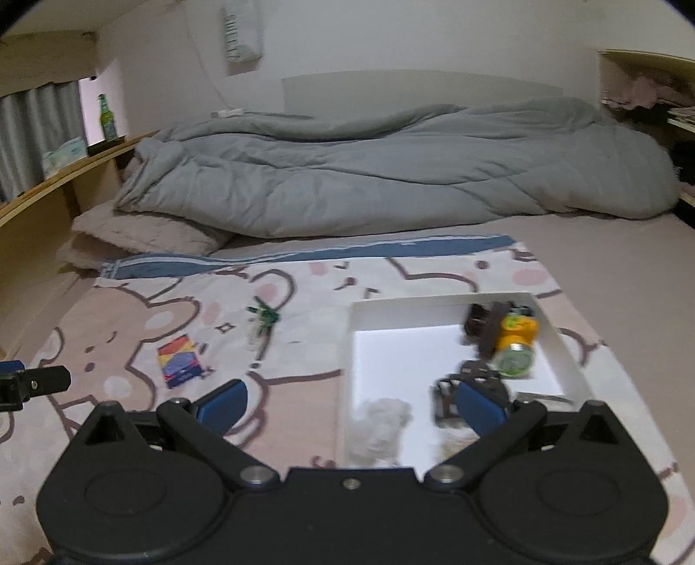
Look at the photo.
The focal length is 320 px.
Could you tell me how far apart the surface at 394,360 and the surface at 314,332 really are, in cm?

12.8 centimeters

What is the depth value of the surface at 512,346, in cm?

35.0 centimeters

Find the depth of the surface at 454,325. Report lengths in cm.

45.0 centimeters

